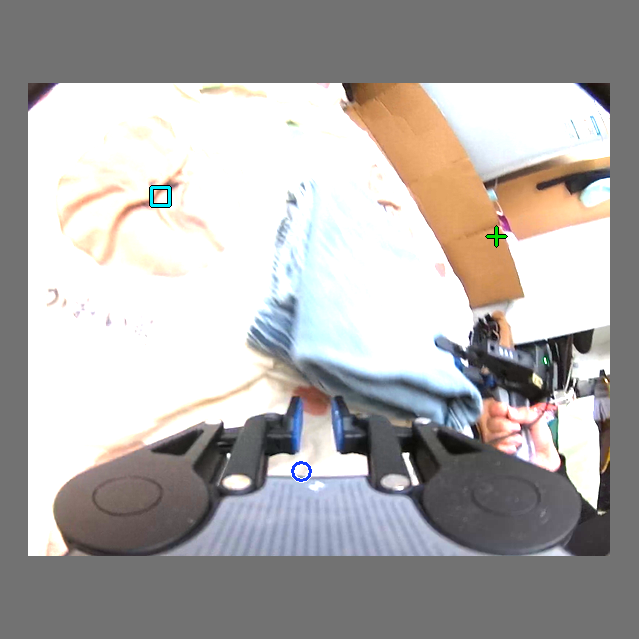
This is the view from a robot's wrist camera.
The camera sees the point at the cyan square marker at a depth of 19.1 cm.
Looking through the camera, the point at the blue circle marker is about 25.6 cm away.
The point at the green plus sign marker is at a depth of 60.1 cm.
